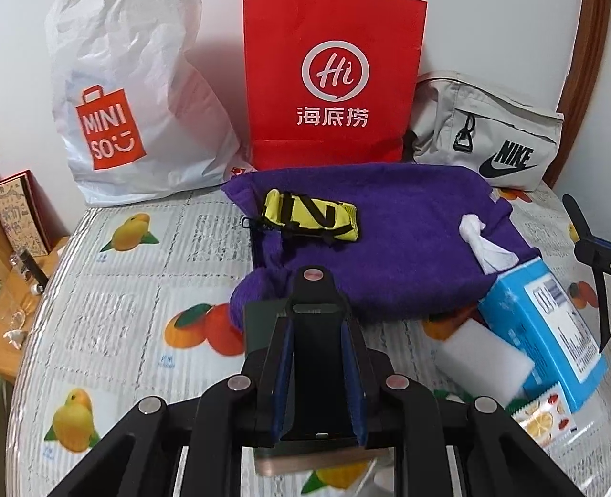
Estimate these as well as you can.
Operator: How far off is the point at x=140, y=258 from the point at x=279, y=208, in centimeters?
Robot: 17.3 centimeters.
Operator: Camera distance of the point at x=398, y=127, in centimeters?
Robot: 38.0 centimeters.
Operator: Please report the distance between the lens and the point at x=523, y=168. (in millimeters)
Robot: 404 millimeters.
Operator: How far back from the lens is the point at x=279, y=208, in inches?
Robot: 12.1 inches.
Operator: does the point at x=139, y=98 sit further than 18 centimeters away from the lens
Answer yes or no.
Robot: Yes.
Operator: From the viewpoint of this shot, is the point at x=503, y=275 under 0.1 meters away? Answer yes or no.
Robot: No.
